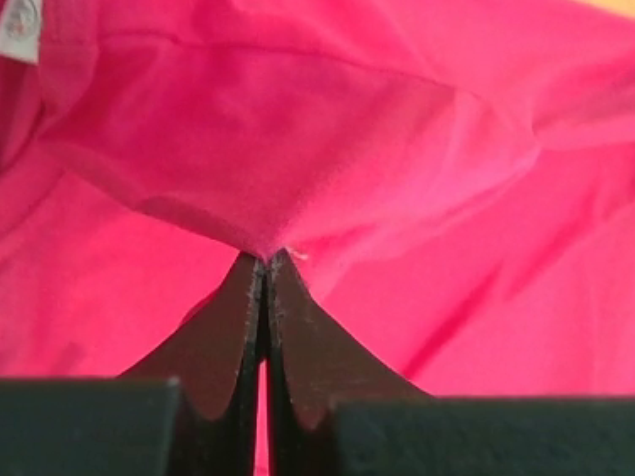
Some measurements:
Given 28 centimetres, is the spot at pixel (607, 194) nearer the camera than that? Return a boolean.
false
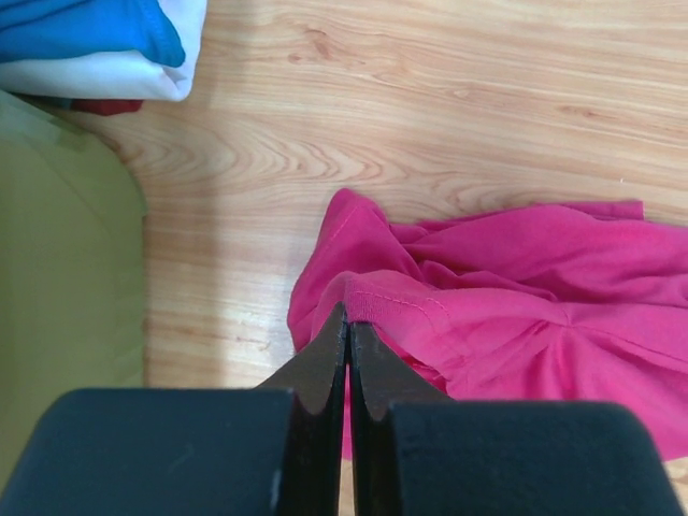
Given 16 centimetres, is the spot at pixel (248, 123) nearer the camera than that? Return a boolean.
false
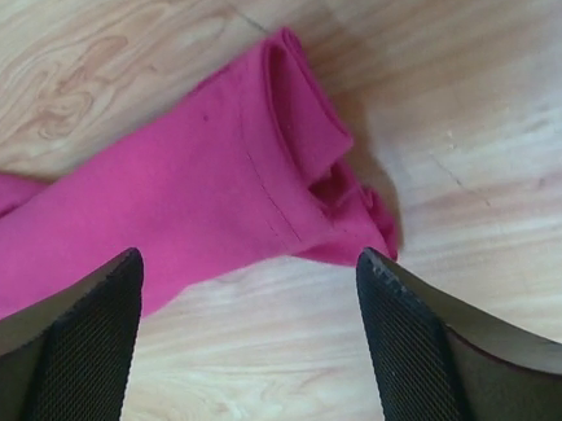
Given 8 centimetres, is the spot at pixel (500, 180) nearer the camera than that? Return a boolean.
false
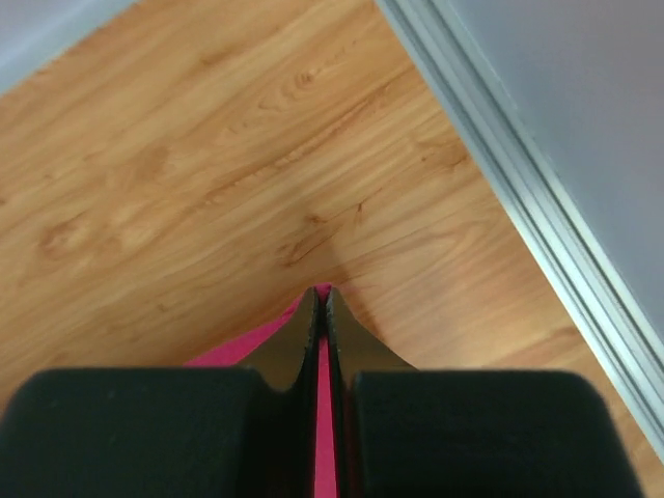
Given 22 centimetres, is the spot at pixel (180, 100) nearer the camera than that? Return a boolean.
false
